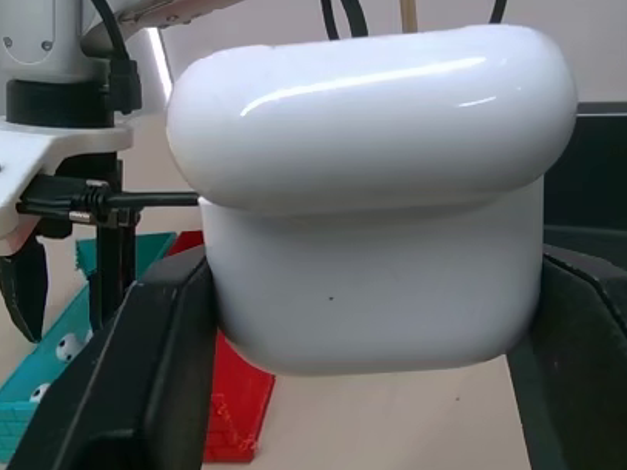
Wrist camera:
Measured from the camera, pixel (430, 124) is 7.0 cm away.
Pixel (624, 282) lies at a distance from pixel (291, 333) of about 4.6 cm.
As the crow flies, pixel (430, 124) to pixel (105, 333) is 4.6 cm.
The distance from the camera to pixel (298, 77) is 7.2 cm.
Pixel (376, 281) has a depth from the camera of 8.7 cm.
